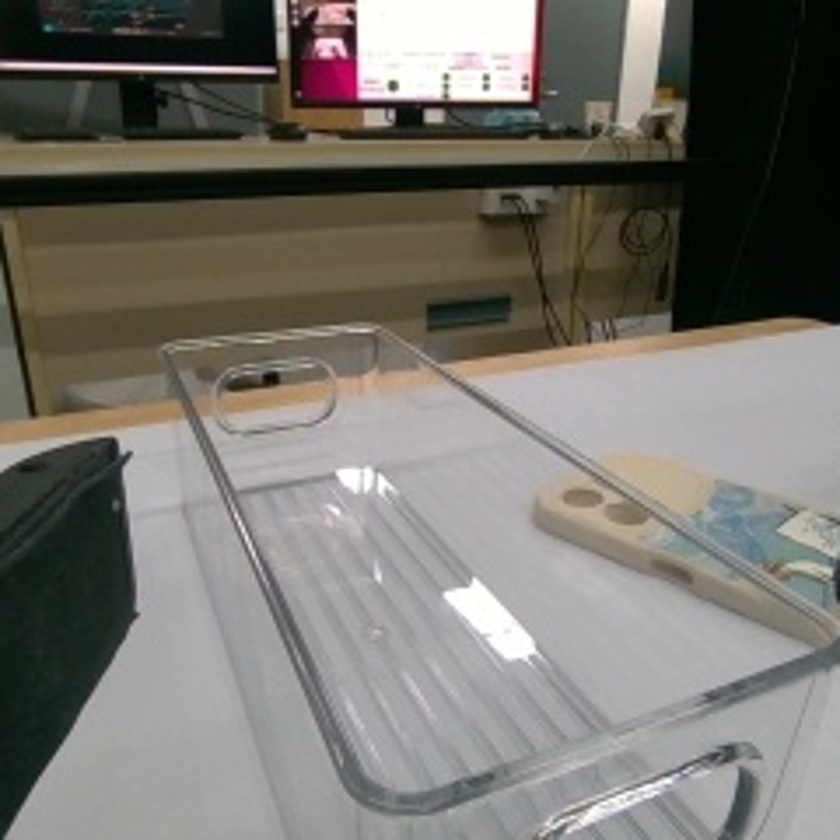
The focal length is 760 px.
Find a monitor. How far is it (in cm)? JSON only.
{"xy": [407, 57], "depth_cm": 178.8}
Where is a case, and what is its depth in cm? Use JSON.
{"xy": [505, 691], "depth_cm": 23.0}
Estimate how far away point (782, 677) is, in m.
0.13
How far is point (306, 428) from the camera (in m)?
0.35
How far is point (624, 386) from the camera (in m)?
0.50
